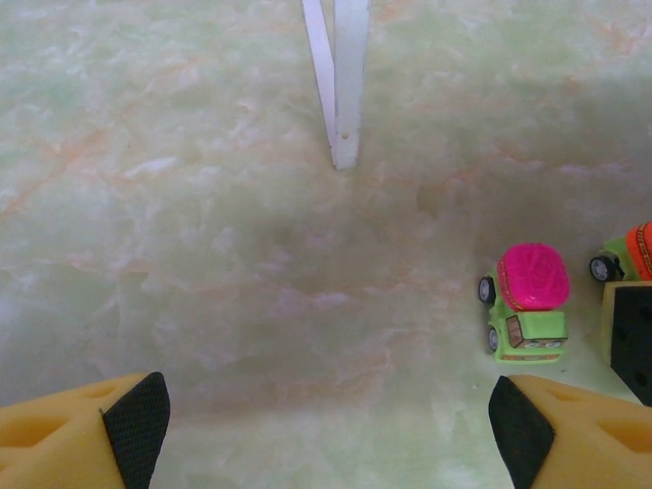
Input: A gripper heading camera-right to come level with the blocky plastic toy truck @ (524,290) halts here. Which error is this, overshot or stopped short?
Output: stopped short
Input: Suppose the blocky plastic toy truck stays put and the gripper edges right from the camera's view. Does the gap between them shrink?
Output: yes
